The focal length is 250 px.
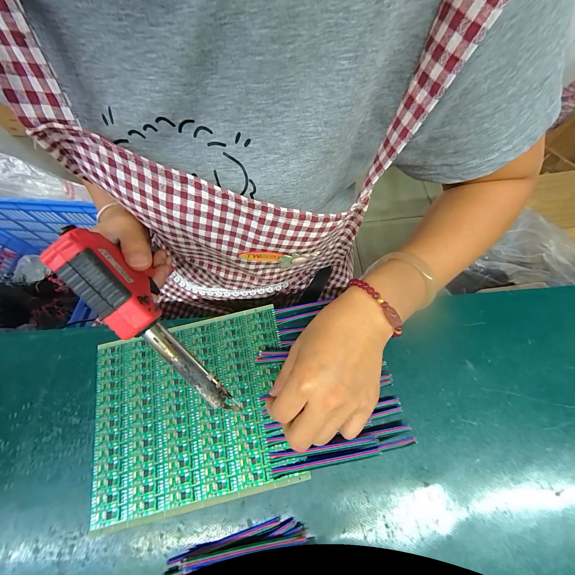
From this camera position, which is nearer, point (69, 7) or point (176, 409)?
point (69, 7)

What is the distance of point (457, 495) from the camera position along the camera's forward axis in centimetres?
21.2

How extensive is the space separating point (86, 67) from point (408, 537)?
411mm

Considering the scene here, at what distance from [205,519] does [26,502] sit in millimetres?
162

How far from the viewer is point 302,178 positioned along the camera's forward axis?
0.608ft

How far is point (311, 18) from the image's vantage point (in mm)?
130

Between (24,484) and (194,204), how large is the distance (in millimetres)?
298

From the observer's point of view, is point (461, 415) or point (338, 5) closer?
point (338, 5)

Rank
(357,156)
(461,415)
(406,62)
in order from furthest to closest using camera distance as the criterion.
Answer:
(461,415) → (357,156) → (406,62)

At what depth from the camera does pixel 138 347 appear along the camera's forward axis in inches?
10.61

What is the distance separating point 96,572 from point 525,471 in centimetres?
36.9

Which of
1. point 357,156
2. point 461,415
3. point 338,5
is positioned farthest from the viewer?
point 461,415

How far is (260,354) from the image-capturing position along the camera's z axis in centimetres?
25.4

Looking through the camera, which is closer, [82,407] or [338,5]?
[338,5]

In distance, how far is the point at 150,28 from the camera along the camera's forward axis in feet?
0.430

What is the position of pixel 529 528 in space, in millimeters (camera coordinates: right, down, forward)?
(196, 195, 202)

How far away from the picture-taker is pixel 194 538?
0.209 m

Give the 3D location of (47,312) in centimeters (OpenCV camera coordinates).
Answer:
(-79.6, 8.2, 82.8)

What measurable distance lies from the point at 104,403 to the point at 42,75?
264mm

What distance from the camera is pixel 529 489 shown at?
0.696ft

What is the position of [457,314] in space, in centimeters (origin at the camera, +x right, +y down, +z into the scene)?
(18.2, 2.9, 26.8)

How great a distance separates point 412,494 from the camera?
21.4cm

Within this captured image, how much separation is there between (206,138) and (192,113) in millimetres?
16
